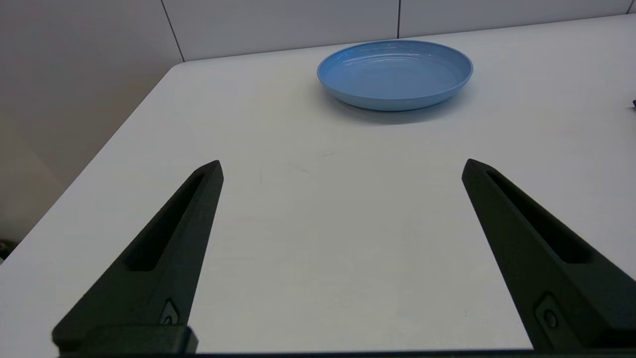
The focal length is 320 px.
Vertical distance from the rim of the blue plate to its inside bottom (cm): 2.1
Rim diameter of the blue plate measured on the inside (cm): 18.8
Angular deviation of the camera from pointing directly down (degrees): 50
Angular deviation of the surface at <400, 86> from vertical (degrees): 89
